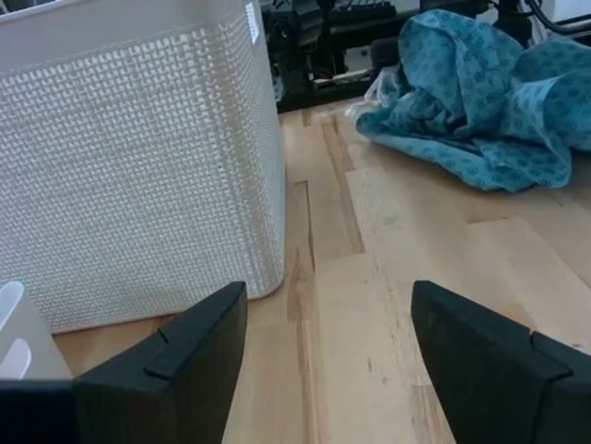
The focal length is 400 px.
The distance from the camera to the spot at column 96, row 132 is 10 inches.
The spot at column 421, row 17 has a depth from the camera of 16 inches.
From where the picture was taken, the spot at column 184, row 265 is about 12 inches away.
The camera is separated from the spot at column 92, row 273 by 12 inches.
